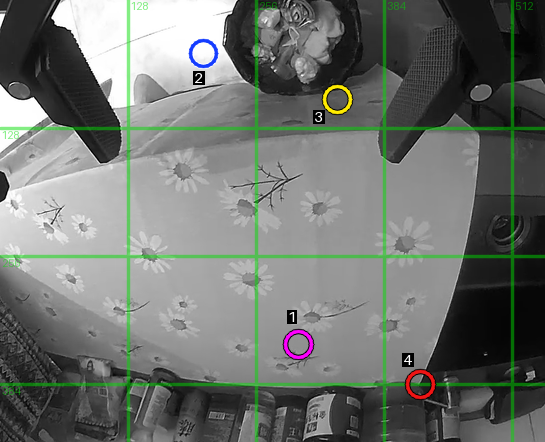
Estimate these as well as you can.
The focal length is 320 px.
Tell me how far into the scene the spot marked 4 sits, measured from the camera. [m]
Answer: 0.463 m
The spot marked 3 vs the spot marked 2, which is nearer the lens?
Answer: the spot marked 3
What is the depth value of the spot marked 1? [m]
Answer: 0.439 m
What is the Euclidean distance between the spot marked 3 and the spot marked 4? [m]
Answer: 0.488 m
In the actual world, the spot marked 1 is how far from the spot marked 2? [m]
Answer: 1.015 m
